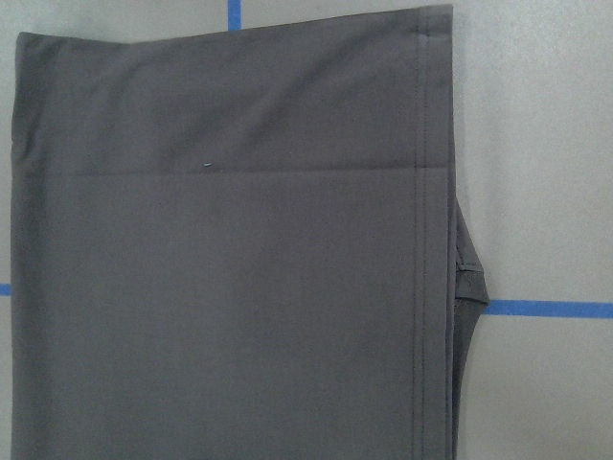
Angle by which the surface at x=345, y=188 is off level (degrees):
1
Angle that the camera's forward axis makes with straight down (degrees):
12
